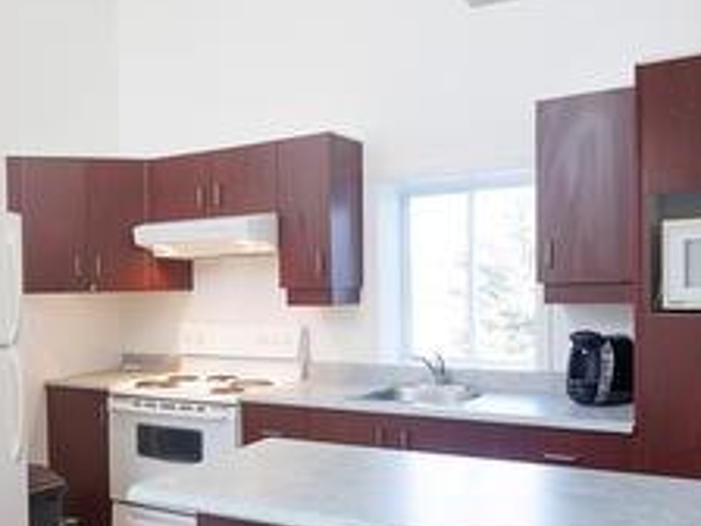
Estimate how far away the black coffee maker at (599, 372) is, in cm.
289.5
